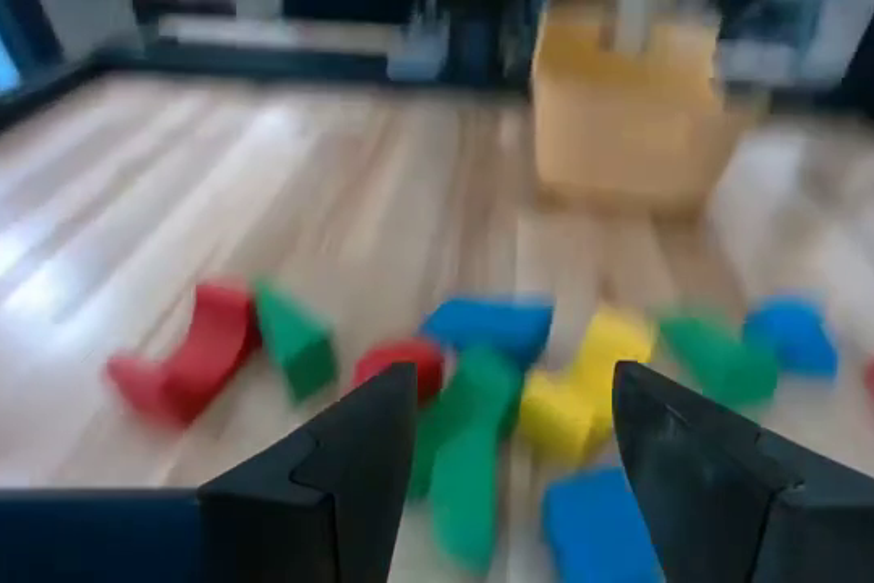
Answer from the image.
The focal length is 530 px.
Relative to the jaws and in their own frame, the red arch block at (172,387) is 5 inches to the left, 2 inches down and 3 inches forward.
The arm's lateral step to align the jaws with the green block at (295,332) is 3 inches to the left.
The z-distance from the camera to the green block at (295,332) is 9 inches.
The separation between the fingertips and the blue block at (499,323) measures 5 inches.
